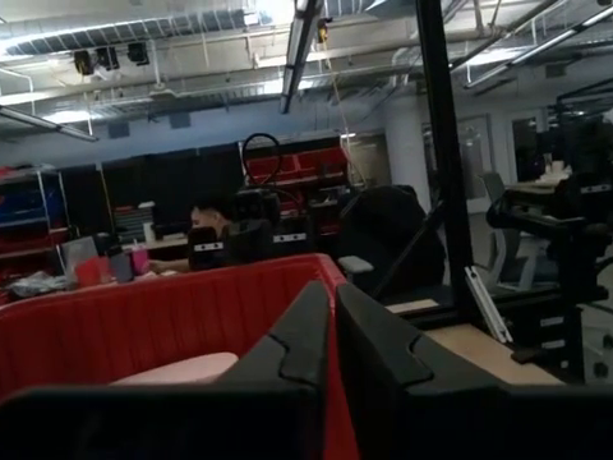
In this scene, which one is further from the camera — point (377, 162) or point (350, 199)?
point (377, 162)

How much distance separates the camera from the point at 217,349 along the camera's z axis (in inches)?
22.29

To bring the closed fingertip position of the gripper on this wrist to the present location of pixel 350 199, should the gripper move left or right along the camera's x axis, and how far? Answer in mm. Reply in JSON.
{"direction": "right", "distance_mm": 238}

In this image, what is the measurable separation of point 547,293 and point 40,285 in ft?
7.62

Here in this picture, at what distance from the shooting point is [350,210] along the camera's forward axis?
2.31 m

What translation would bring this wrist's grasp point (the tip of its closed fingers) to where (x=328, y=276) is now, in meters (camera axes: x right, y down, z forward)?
(0.016, 0.028, 0.317)

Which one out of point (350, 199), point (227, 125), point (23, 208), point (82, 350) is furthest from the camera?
point (227, 125)

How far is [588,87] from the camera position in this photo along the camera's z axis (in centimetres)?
511.0

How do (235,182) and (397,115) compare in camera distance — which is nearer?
(235,182)

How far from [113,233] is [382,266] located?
3237 mm

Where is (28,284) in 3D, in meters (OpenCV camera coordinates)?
(-1.465, 0.286, 2.111)

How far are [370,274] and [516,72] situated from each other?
4.54m

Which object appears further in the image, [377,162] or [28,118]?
[377,162]

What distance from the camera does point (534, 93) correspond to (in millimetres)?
5226

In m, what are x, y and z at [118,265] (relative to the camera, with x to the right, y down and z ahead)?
(-1.029, 0.191, 2.215)

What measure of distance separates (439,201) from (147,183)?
4141 millimetres

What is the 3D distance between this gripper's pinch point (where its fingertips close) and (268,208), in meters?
0.55

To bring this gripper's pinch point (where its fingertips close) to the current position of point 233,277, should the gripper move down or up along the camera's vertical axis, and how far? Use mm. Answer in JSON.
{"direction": "down", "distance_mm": 45}

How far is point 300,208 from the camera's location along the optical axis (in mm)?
4198

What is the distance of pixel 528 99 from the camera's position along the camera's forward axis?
5.23m

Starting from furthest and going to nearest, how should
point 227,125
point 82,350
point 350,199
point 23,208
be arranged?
point 227,125
point 23,208
point 350,199
point 82,350

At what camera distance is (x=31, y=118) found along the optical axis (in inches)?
161.38

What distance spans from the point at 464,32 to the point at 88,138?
14.048 feet

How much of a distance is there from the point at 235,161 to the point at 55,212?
191.4cm

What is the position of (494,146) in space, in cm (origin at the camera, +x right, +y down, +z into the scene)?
(234.4, -104.4, 523.3)

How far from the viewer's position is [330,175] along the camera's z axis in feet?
13.37

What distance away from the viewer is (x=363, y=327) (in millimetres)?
80
